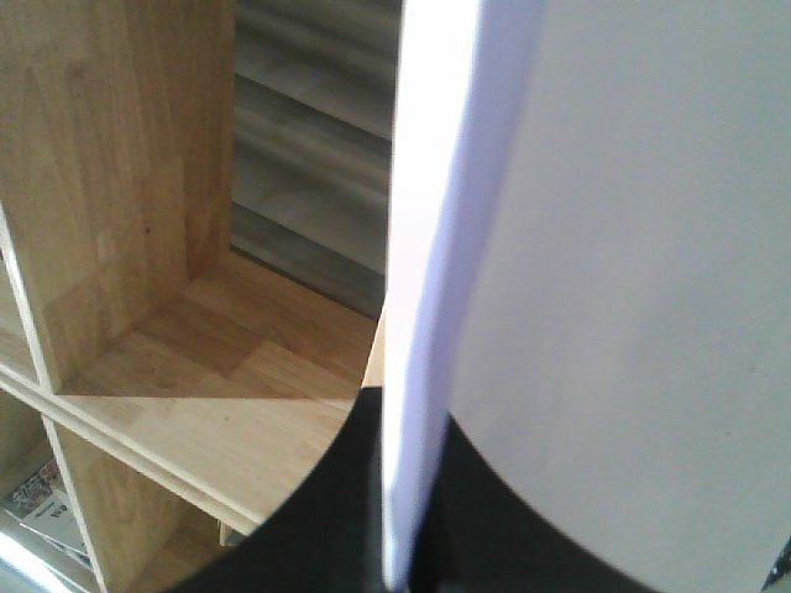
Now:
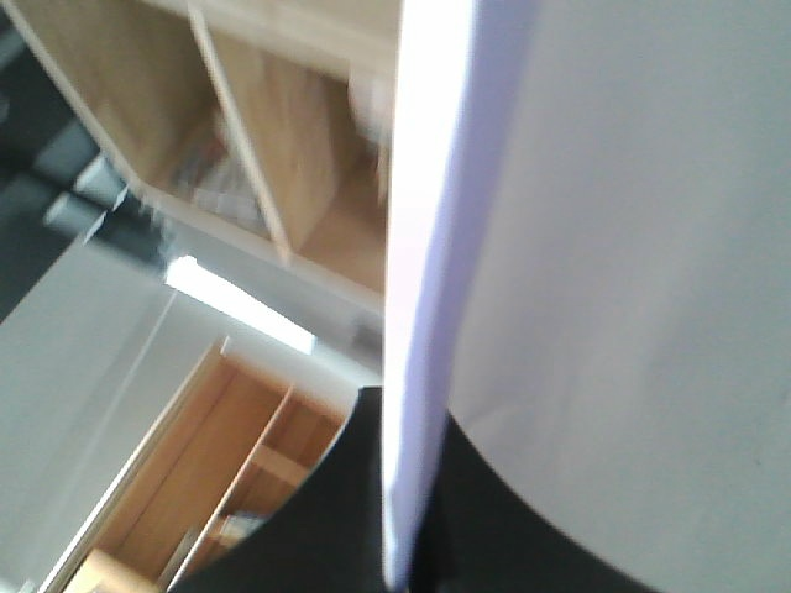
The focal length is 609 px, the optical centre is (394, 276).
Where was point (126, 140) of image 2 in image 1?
out of view
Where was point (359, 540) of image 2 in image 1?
on the gripper
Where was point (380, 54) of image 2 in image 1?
[221, 486]
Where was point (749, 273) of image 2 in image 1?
out of view
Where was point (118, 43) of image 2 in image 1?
out of view
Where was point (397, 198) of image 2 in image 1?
moved
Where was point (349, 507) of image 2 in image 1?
on the gripper
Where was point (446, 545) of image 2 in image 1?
on the gripper
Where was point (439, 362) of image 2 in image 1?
moved
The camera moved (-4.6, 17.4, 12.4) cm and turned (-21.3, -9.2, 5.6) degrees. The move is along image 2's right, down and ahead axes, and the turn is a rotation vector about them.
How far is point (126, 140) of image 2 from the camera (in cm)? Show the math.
In image 1: out of view, so can't triangulate
Estimated depth ≈ 106.1 cm
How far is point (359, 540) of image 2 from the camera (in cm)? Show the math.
In image 1: it moves with the camera, so can't triangulate
Estimated depth ≈ 6.8 cm
